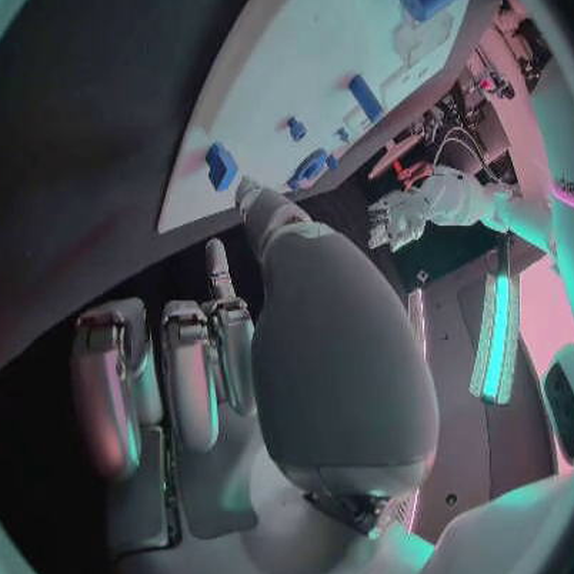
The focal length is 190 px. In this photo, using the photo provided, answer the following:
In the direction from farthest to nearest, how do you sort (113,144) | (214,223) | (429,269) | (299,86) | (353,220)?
(429,269), (353,220), (214,223), (299,86), (113,144)

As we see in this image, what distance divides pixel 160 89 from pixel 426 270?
3.20 metres

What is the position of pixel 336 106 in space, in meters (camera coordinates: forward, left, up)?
(0.171, -0.057, 0.156)

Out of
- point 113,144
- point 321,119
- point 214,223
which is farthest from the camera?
point 214,223

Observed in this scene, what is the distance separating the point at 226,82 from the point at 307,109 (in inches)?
3.59

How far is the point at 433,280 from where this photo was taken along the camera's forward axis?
241.4cm

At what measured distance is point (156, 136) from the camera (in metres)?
0.09

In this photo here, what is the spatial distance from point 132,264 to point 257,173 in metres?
0.18

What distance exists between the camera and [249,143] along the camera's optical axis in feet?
0.47

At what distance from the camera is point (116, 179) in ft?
0.29

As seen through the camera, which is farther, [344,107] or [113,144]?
[344,107]

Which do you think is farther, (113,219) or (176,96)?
(113,219)

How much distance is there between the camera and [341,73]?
11.7 centimetres

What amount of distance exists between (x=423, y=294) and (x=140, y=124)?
3.13 m

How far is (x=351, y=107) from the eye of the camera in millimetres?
202

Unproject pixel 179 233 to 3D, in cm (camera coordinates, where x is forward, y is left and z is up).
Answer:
(21.7, 13.7, 5.5)

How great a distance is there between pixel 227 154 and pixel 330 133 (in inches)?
7.35

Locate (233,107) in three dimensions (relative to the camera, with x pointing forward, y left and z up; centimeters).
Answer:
(9.4, 3.1, 8.7)

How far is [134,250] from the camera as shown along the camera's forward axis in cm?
17.0

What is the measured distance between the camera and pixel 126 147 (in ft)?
0.26

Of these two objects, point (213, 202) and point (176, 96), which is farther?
point (213, 202)

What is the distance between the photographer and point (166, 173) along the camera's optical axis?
123 millimetres

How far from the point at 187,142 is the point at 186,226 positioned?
0.13 m
